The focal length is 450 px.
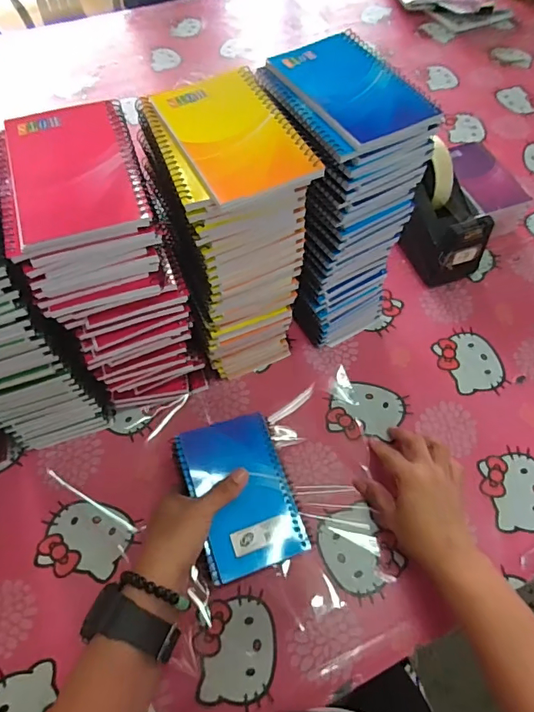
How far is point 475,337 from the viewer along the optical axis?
558mm

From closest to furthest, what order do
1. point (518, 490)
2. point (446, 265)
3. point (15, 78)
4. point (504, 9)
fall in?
point (518, 490) < point (446, 265) < point (15, 78) < point (504, 9)

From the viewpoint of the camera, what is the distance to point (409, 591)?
421mm

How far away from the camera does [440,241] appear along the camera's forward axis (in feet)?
1.820

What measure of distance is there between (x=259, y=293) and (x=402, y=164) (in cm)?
16.1

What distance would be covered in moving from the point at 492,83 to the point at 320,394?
2.372 feet

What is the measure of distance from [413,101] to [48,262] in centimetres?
29.4

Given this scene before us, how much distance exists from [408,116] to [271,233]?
0.134 m

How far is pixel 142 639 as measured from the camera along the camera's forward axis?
1.027 ft

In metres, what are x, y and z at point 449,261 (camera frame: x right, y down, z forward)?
(0.227, -0.118, 0.556)

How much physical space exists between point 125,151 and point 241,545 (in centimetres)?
32.3

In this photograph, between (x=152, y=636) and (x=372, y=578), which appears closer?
(x=152, y=636)

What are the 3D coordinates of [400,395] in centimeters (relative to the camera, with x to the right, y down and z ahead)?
(15.4, 4.6, 51.7)

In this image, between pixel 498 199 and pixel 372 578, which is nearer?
pixel 372 578

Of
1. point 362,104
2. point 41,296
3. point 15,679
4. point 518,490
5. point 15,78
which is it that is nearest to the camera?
point 41,296

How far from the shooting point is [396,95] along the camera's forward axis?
0.349 m

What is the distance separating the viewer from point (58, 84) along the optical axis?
0.835 meters

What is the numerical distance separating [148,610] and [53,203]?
0.285 meters

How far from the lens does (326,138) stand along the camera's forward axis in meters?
0.334

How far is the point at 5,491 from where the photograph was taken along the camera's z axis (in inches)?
18.22

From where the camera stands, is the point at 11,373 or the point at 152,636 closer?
the point at 152,636

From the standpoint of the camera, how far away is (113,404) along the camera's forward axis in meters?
0.489

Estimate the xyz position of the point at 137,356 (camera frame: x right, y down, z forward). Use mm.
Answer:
(-124, 0, 427)
